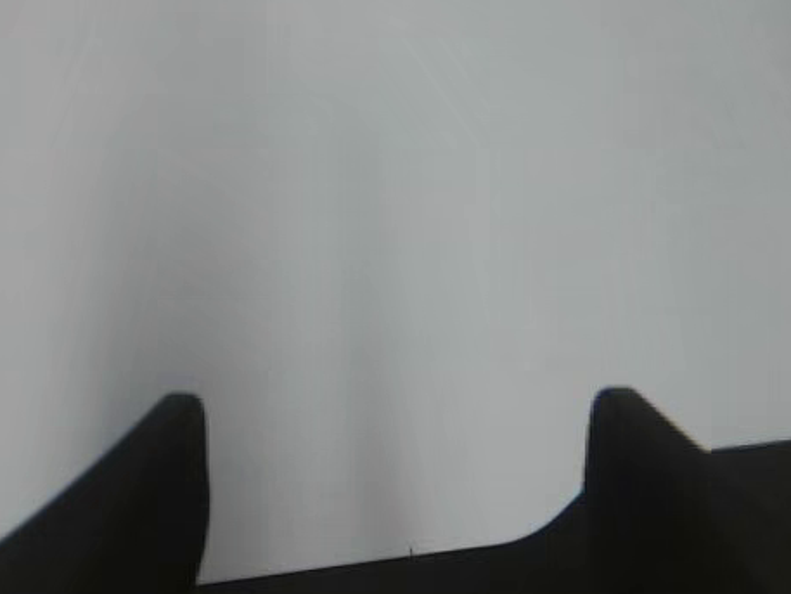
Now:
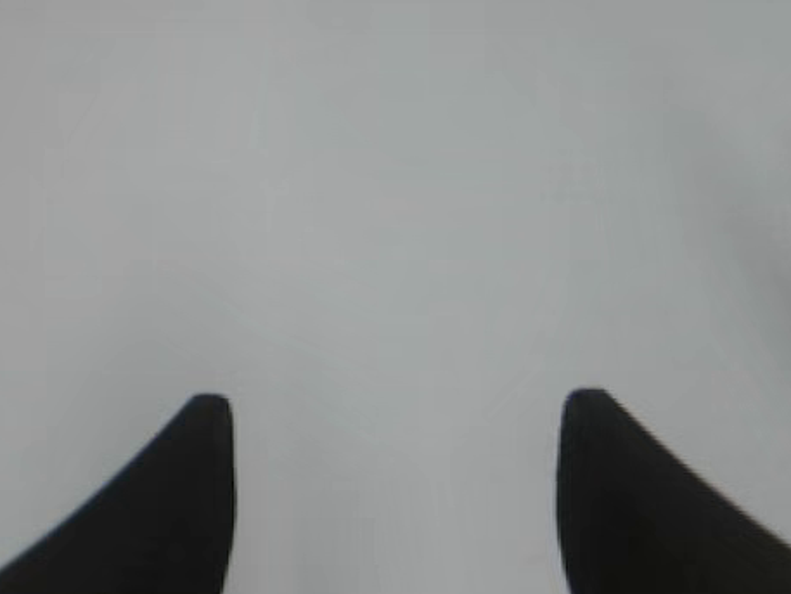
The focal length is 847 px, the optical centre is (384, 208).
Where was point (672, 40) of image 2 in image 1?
out of view
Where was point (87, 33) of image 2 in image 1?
out of view
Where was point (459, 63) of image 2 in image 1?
out of view
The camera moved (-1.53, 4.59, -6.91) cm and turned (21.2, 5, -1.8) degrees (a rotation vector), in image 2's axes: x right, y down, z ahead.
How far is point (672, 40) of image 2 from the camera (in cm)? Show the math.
Same point in image 1: out of view, so can't triangulate
Depth ≈ 55.1 cm
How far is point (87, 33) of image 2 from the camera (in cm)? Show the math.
Same point in image 1: out of view, so can't triangulate
Depth ≈ 51.9 cm
